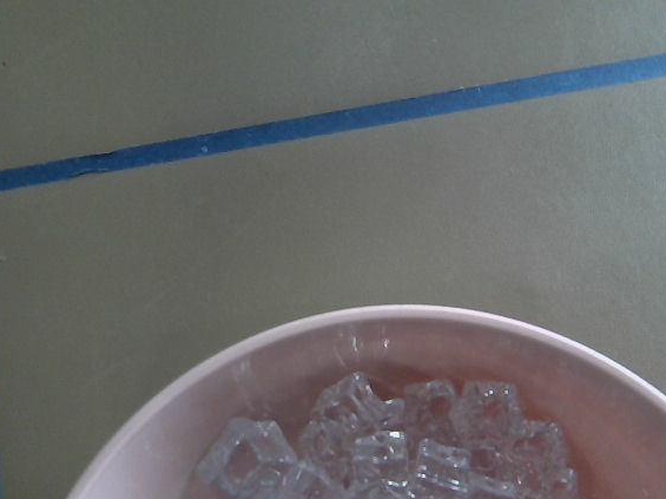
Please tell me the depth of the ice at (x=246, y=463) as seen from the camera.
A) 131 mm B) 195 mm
B) 195 mm
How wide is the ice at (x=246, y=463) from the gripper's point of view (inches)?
1.1 in.
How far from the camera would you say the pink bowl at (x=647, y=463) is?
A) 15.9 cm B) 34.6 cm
A) 15.9 cm
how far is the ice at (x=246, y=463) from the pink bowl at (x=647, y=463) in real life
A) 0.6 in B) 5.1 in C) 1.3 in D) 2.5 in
B) 5.1 in
